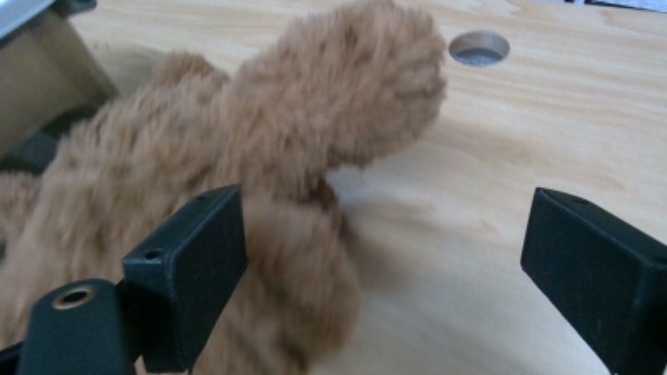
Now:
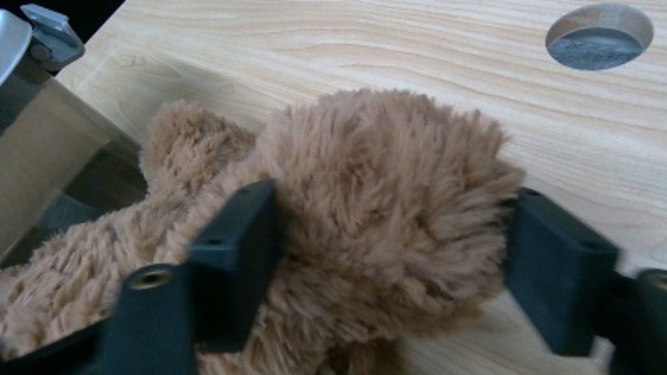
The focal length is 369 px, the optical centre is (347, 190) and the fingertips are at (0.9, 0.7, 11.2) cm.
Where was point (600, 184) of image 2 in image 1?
[482, 126]
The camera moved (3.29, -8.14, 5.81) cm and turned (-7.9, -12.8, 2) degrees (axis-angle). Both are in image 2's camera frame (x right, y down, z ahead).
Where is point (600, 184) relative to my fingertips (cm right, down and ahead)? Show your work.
Match in image 1: (482, 126)
Lens distortion: small
With the camera's turn undone = (482, 126) rotated by (7.9, 12.8, -2) degrees = (590, 53)
Shift in y = 53 − 184 = -131 px
Pixels from centre = 53 − 190 = -137 px
Depth = (focal length × move down − pixels from centre × move ahead) / shift = (369 × (-8.14) − (-137) × 5.81) / (-131) = (-3003.66 − (-795.97)) / (-131) = -2207.69 / (-131) = 16.9 cm
Right of the camera ≈ 11.8 cm
Down from the camera ≈ -0.3 cm
Offset = (right, down, depth) − fingertips = (11.8, -0.3, 16.9) − (0.9, 0.7, 11.2) = (10.9, -1.0, 5.7) cm
Between the fingers? no
